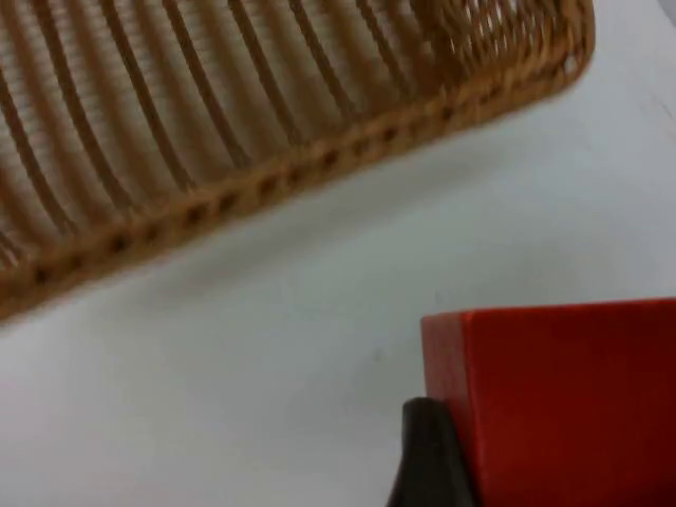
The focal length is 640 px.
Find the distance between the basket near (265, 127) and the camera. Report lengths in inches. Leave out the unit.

17.4

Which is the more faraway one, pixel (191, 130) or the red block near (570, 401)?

pixel (191, 130)

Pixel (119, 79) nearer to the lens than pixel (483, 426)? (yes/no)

no

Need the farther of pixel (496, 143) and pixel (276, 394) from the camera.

pixel (496, 143)

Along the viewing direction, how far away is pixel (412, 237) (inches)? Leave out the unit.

17.7

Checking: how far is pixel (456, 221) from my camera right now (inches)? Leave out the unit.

18.0

